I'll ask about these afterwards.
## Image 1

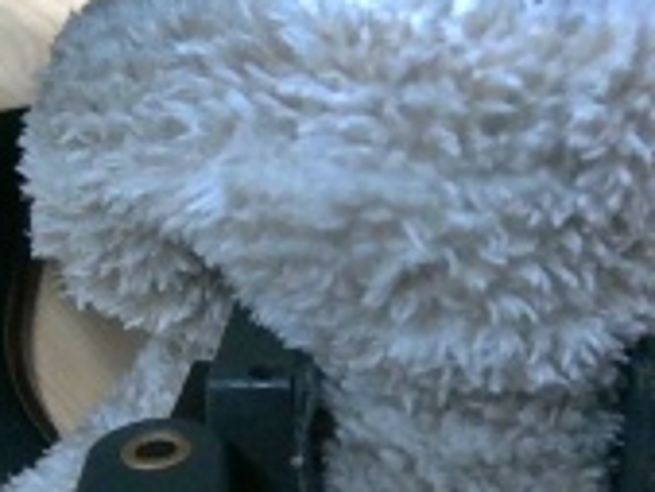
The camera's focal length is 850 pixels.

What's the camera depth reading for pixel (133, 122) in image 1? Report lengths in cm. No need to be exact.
10

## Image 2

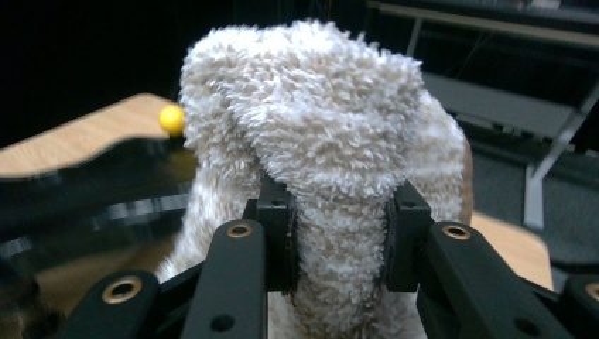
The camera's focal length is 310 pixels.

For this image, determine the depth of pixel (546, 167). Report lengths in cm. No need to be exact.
145

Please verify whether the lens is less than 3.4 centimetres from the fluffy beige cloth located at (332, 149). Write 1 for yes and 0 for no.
0

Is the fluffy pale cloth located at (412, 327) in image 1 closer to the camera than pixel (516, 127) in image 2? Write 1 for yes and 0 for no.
1

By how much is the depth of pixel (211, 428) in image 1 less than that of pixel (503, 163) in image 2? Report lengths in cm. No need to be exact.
157

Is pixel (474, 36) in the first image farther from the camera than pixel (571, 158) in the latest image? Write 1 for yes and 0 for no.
0

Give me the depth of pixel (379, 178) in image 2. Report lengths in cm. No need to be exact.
8

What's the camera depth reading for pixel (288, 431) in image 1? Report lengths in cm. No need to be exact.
8

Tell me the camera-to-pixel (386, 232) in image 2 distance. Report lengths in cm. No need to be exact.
9

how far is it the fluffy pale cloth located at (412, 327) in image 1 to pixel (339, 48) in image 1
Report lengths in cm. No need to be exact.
3

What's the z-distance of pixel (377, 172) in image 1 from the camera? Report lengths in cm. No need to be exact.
8

